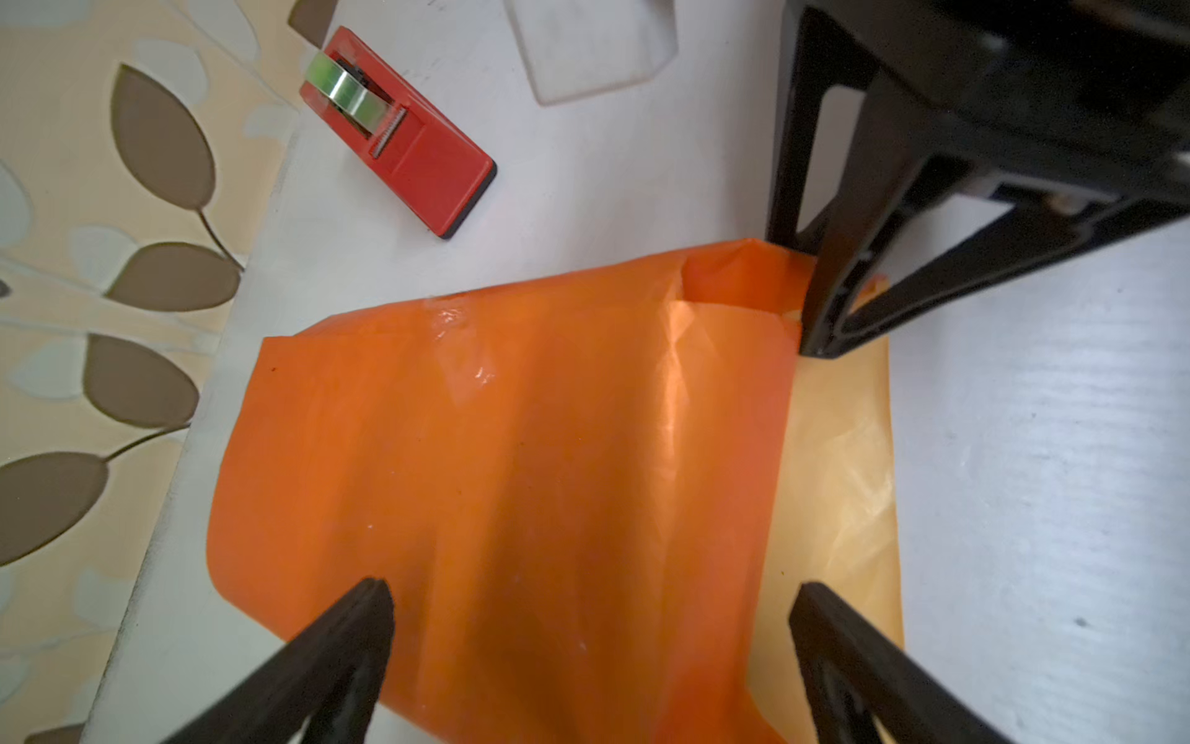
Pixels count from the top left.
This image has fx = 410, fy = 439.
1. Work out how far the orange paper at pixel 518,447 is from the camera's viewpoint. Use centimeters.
I'd estimate 13 cm.
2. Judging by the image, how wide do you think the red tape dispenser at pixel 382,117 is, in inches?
That'd be about 2 in.
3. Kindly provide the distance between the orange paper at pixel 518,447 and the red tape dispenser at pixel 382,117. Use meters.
It's about 0.24 m.
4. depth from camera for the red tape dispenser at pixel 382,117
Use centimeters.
Around 26 cm.
